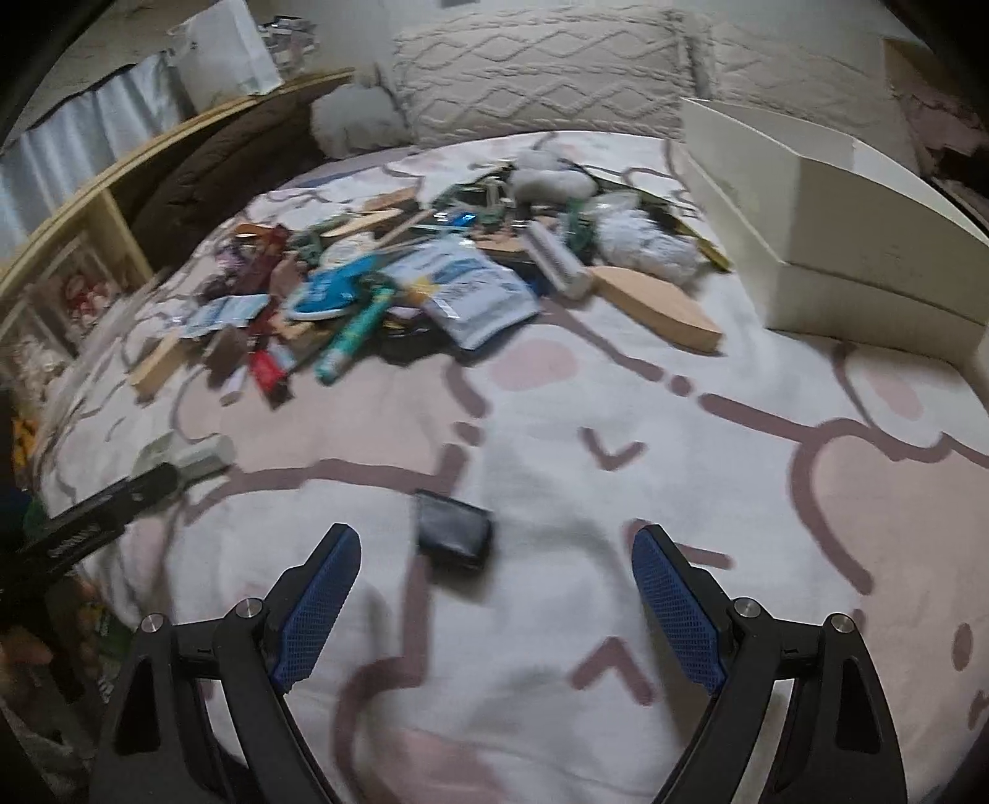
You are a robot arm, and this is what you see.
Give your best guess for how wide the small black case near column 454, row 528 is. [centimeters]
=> 3.0 centimeters or so.
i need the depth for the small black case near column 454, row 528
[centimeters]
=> 13.3 centimeters, roughly.
